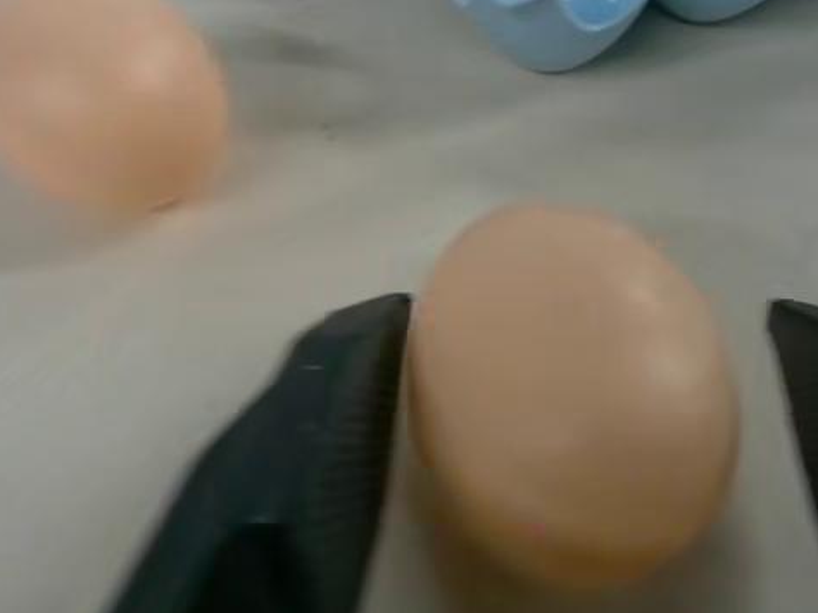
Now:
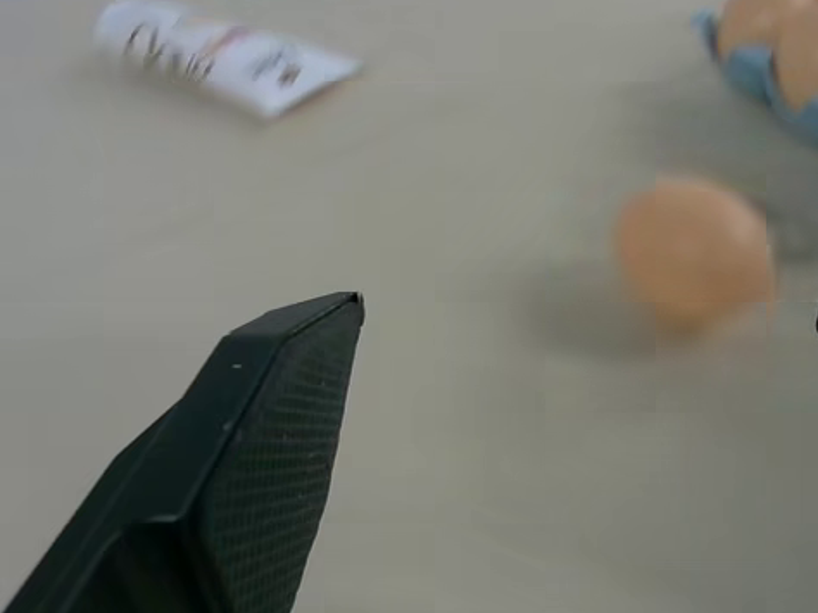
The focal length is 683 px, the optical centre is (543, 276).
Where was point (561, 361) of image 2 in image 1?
out of view
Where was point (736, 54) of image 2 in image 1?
out of view
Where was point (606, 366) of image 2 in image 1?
out of view
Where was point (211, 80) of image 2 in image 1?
out of view
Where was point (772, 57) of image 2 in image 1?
out of view
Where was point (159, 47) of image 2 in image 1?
out of view
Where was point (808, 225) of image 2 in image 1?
[384, 76]
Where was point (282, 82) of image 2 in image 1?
out of view
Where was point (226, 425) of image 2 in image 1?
on the gripper
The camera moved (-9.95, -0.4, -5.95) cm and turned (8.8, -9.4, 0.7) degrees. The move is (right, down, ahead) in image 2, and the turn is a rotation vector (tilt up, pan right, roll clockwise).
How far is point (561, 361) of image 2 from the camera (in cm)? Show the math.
In image 1: out of view, so can't triangulate
Estimated depth ≈ 18.9 cm
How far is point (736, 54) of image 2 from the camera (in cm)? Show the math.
In image 1: out of view, so can't triangulate
Estimated depth ≈ 26.7 cm
